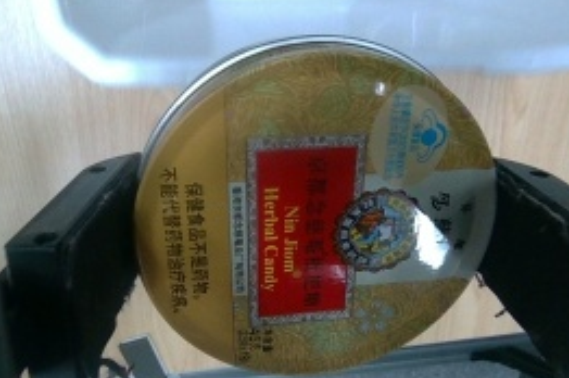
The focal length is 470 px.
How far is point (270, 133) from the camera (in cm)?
7.9
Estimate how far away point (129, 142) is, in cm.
26.7
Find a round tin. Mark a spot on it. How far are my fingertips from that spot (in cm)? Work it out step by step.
Where the fingertips would meet: pixel (299, 190), depth: about 11.2 cm
Round tin: pixel (315, 205), depth: about 8.4 cm
Ahead = object depth - fingertip depth = 8.4 - 11.2 = -2.8 cm
Right of the fingertips: about 0.1 cm
Down from the fingertips: about 0.1 cm
Straight-line distance = sqrt(ahead^2 + right^2 + down^2) = sqrt((-2.8)^2 + 0.1^2 + 0.1^2) = 2.8 cm
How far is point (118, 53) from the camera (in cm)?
24.6
